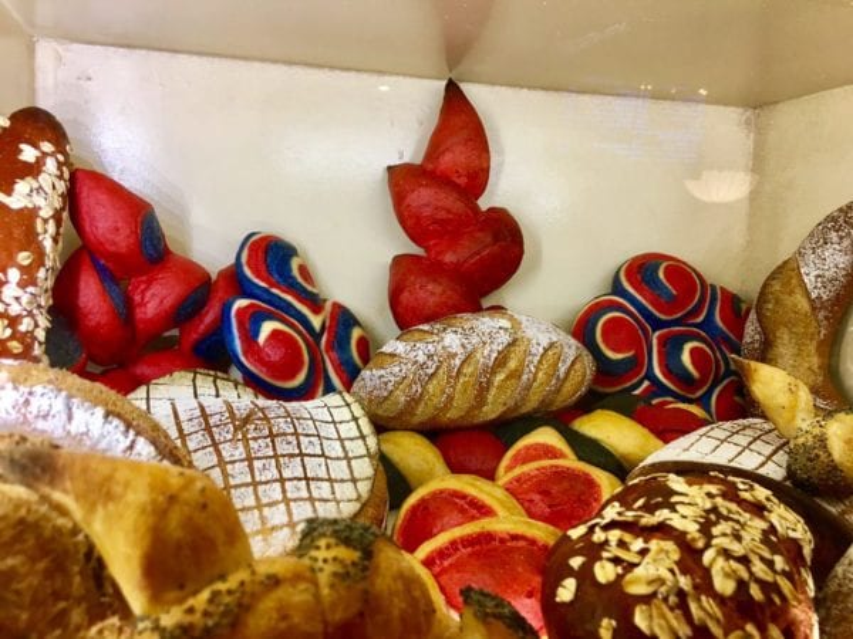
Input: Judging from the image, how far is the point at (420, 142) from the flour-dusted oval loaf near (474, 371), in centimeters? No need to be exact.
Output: about 24 cm
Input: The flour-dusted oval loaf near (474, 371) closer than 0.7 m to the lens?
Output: nope
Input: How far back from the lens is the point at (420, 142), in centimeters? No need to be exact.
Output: about 119 cm
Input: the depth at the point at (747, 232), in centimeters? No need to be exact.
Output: about 125 cm
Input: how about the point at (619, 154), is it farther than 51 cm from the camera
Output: yep
